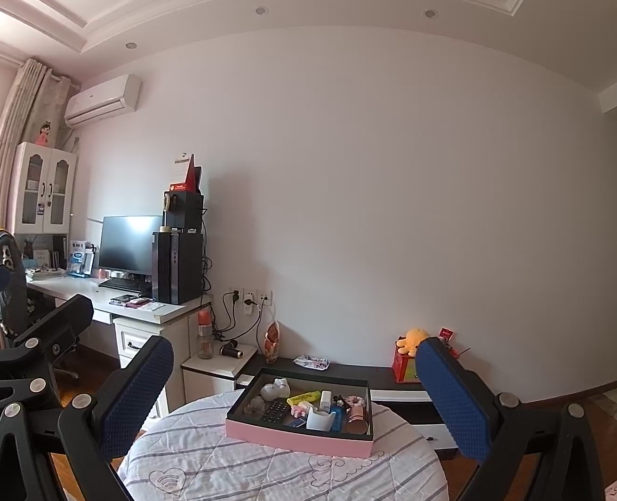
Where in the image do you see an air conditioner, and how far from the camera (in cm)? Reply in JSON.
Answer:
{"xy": [103, 99], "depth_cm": 160.9}

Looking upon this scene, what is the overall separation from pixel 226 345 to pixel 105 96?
2.07 meters

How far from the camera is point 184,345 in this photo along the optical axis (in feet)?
4.37

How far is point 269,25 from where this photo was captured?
5.178 feet

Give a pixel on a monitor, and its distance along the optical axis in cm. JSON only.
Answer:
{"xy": [128, 243], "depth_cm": 157.5}

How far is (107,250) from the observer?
1.59 m

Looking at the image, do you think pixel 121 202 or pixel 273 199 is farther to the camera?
pixel 121 202

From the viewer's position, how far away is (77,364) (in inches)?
63.74

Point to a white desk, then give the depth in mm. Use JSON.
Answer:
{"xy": [128, 306], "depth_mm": 1180}

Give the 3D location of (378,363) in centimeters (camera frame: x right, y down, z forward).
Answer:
(41.3, 65.4, 156.3)

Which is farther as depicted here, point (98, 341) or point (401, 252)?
point (98, 341)

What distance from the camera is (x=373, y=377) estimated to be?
140.0 cm

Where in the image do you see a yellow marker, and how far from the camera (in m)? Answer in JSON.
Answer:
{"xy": [303, 398], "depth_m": 0.619}

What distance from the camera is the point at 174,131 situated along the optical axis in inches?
67.37

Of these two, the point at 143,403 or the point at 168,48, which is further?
the point at 168,48

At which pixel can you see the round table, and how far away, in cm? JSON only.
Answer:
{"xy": [279, 489], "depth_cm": 34.5}

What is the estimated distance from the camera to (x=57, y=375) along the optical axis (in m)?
1.39

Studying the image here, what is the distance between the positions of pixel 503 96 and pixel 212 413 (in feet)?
7.48

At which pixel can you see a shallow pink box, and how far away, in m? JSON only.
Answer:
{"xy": [298, 441], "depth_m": 0.453}

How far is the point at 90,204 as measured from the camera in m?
1.81

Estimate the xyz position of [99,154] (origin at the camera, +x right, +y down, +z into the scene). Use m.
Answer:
(-1.682, -0.801, 1.809)

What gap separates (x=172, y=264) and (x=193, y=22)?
66.32 inches

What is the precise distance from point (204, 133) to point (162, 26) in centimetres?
97.4
